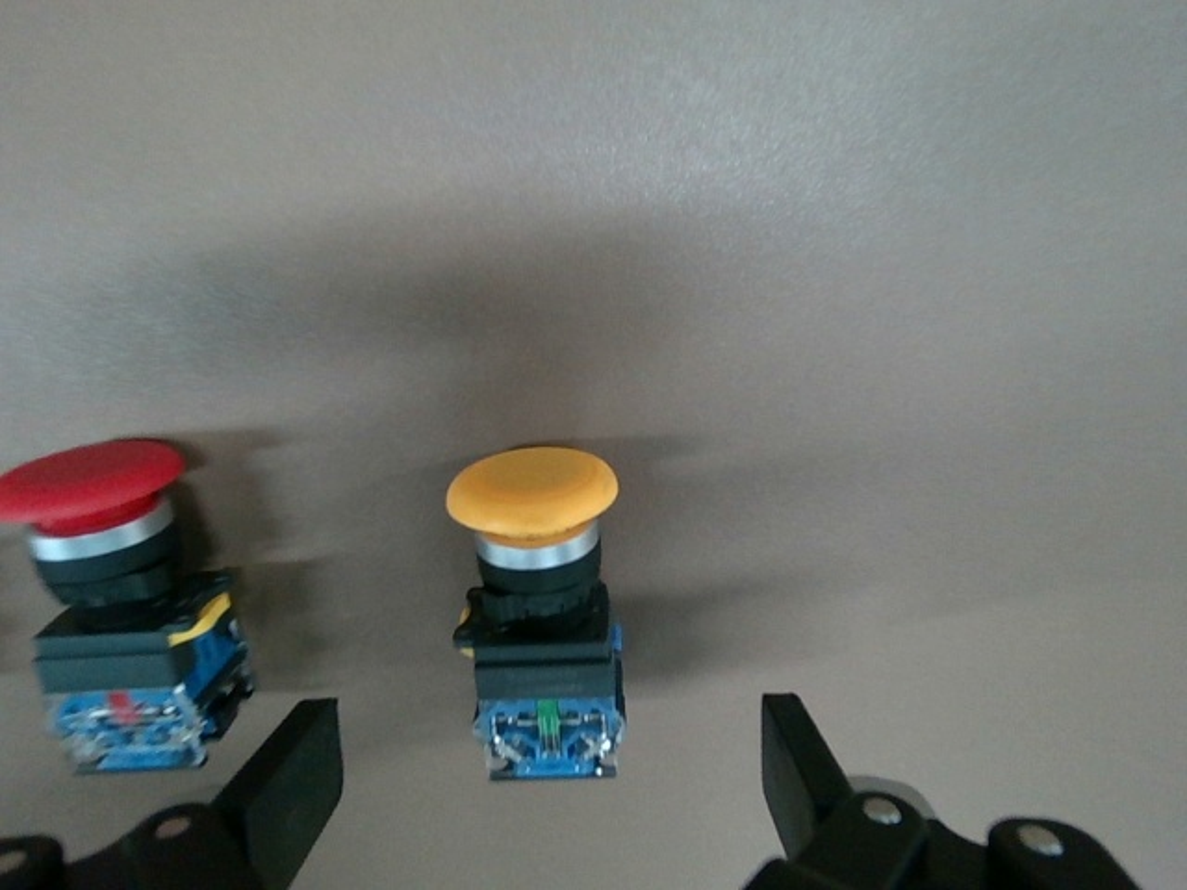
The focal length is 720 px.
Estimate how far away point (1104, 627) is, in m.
0.198
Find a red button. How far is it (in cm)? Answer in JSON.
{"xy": [84, 490], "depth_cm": 15.9}
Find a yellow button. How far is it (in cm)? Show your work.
Location: (525, 495)
Edges: (447, 496), (614, 496)
Apparent span = 614 - 447 = 167 px
Physical span ~ 3.8 cm
Depth = focal length * physical span / apparent span = 720 * 3.8 / 167 = 16.4 cm
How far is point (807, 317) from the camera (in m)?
0.173
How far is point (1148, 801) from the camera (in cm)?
21.5
